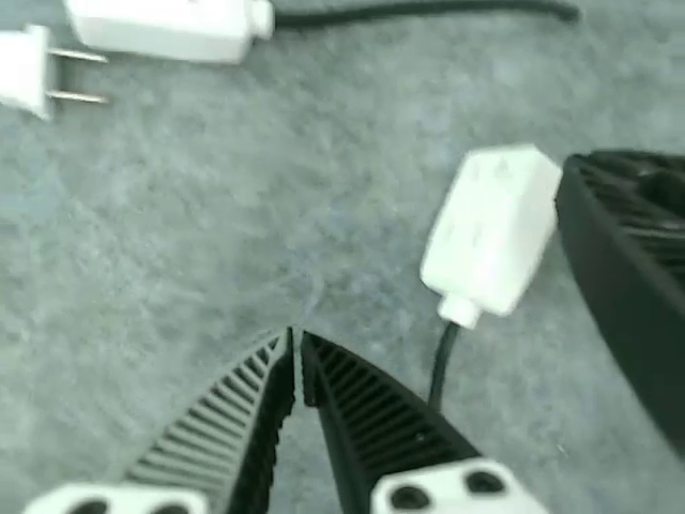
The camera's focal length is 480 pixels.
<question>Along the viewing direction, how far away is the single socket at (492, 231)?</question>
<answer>14.9cm.</answer>
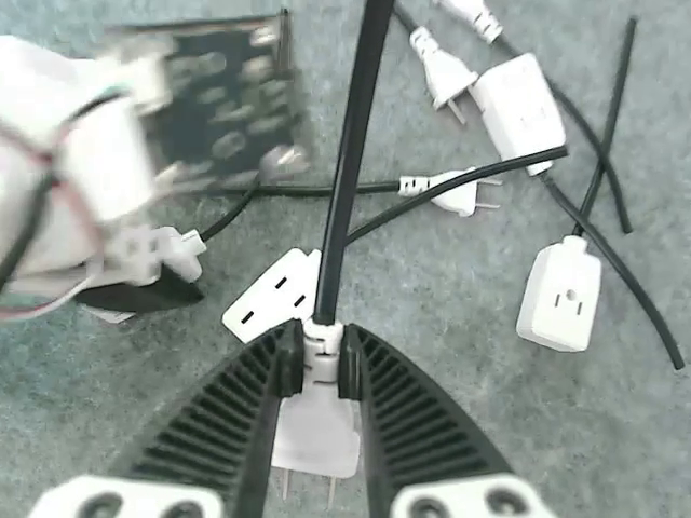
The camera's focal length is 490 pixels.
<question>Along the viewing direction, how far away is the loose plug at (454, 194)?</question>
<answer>24.5cm.</answer>
